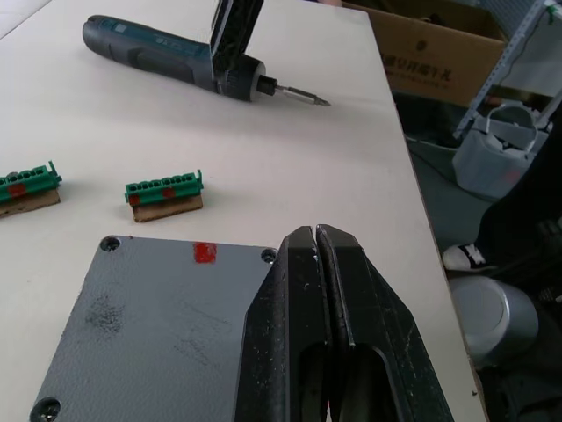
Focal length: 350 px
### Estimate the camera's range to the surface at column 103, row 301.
It's about 12.9 cm away.

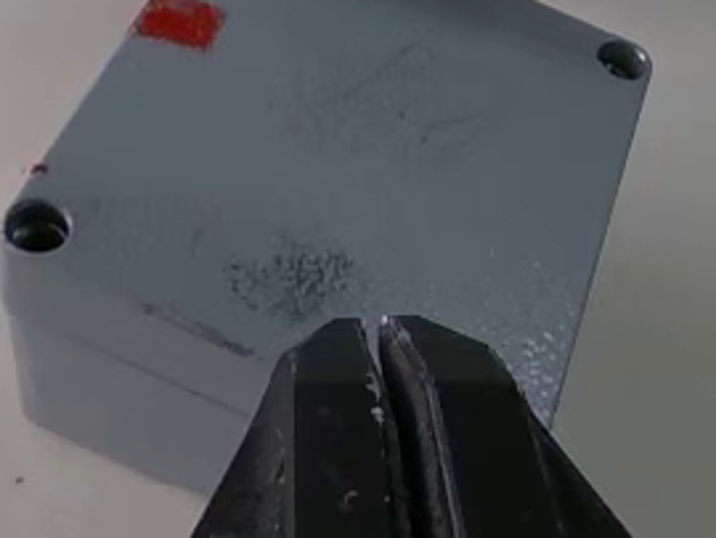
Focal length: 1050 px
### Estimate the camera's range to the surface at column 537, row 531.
It's about 6.6 cm away.

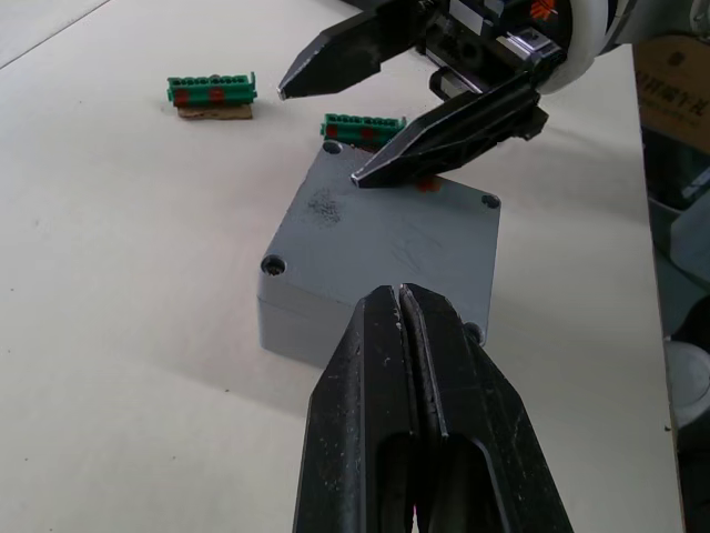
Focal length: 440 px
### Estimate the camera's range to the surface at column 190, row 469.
It's about 15.6 cm away.

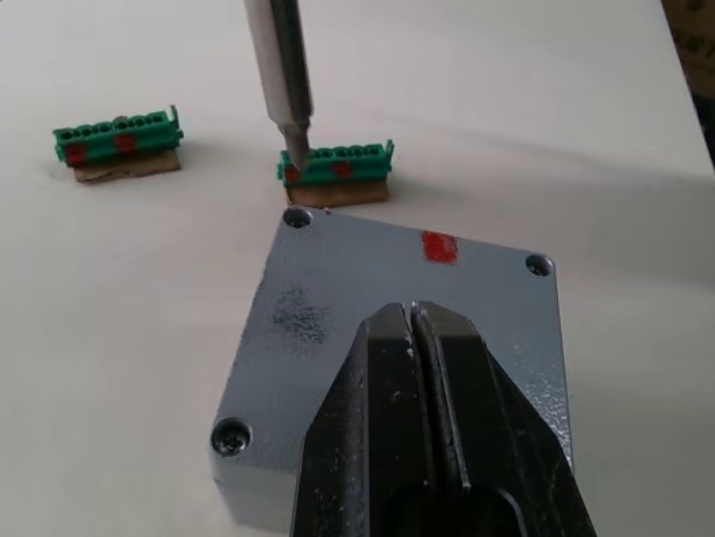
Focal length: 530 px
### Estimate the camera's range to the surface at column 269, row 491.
It's about 11.7 cm away.

